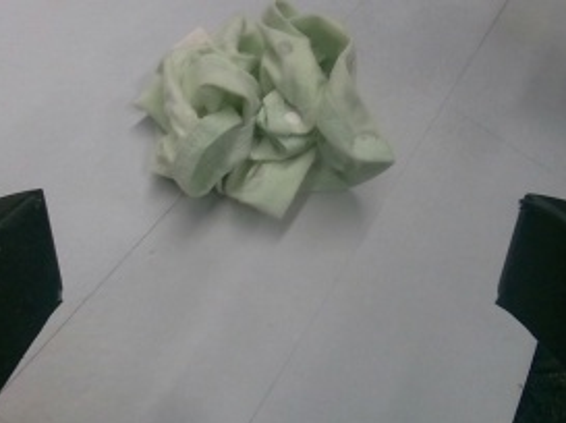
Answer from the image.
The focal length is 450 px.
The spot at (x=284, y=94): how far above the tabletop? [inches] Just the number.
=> 1.6
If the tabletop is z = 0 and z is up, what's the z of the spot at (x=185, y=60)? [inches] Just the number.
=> 1.4
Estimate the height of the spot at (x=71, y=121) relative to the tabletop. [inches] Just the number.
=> 0.0
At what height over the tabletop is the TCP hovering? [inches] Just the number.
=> 4.5
